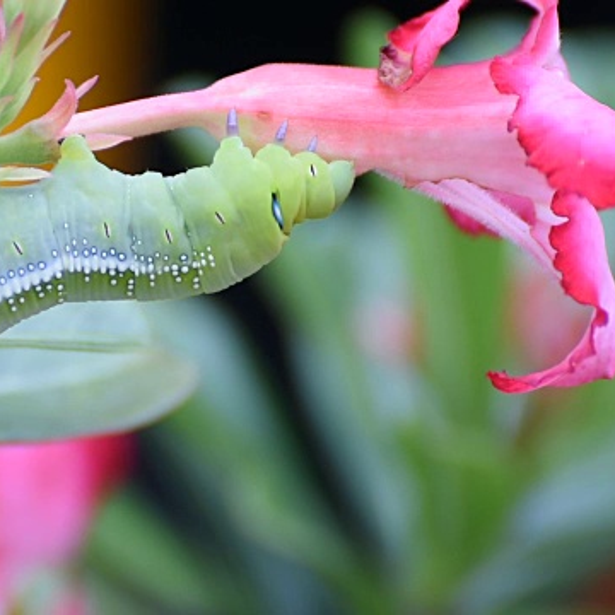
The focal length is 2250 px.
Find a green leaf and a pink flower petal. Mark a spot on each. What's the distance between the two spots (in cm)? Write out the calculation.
Green leaf: at (48, 381), depth ≈ 26.3 cm
Pink flower petal: at (585, 291), depth ≈ 20.3 cm
Gap across the image ≈ 5.2 cm
Depth gap = 26.3 − 20.3 = 6.0 cm
Total distance = √(gap across the image² + depth gap²) = √(5.2² + 6.0²) = 7.9 cm
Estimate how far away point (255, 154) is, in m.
0.214
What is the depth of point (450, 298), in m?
0.370
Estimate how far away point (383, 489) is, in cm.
39.3
